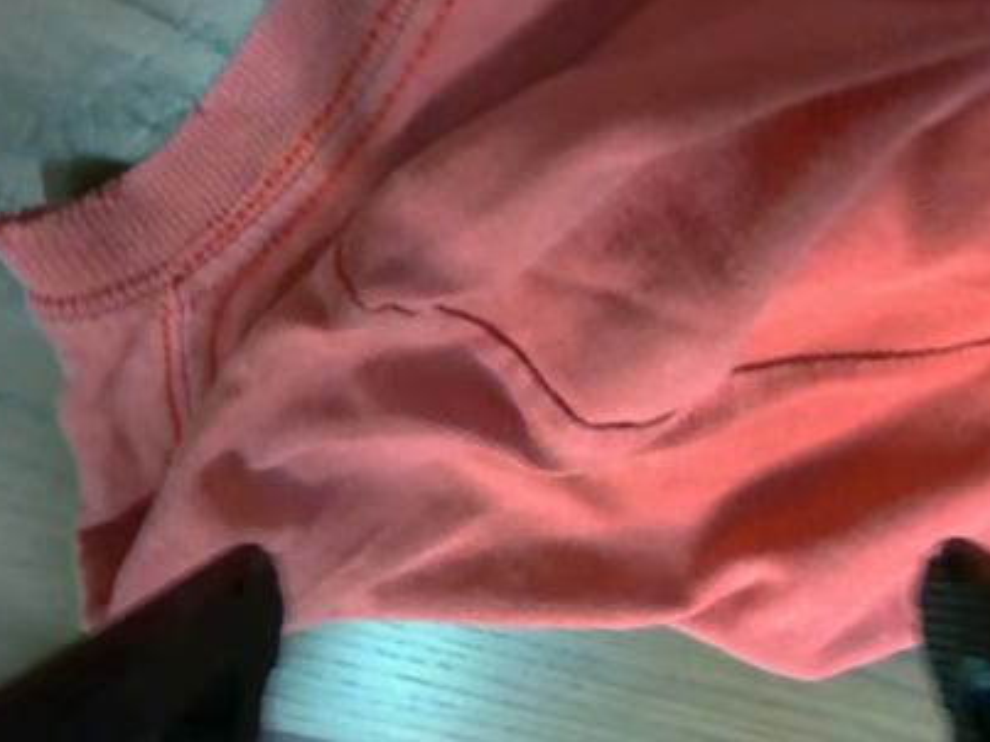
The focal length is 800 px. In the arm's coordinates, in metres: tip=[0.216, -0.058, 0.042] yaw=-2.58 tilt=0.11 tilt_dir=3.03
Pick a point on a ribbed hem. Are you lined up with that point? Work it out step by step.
Ribbed hem: pixel (92, 251)
Going straight down, the gripper lands at: (575, 375)
Error right in the picture ≈ -0.076 m
Error up in the picture ≈ 0.020 m
Picture right, in the arm's axes = (cos(yaw), sin(yaw)) = (cos(-2.58), sin(-2.58)) = (-0.846, -0.533)
Picture up, in the arm's axes = (-sin(yaw), cos(yaw)) = (0.533, -0.846)
Move = error right * picture right + error up * picture up = -0.076 * (-0.846, -0.533) + 0.020 * (0.533, -0.846) = (0.075, 0.024) m
Target = tip + move = (0.216, -0.058) + (0.075, 0.024) = (0.291, -0.034) m
Distance to move = sqrt(0.075^2 + 0.024^2) = 0.079 m
Lined up (within 0.02 m)? 0.079 >= 0.02, so no
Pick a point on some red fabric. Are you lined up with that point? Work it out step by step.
Red fabric: pixel (748, 224)
Going straight down, the gripper lands at: (575, 375)
Error right in the picture ≈ 0.026 m
Error up in the picture ≈ 0.027 m
Picture right, in the arm's axes = (cos(yaw), sin(yaw)) = (cos(-2.58), sin(-2.58)) = (-0.846, -0.533)
Picture up, in the arm's axes = (-sin(yaw), cos(yaw)) = (0.533, -0.846)
Move = error right * picture right + error up * picture up = 0.026 * (-0.846, -0.533) + 0.027 * (0.533, -0.846) = (-0.008, -0.037) m
Target = tip + move = (0.216, -0.058) + (-0.008, -0.037) = (0.208, -0.095) m
Distance to move = sqrt((-0.008)^2 + (-0.037)^2) = 0.038 m
Lined up (within 0.02 m)? 0.038 >= 0.02, so no
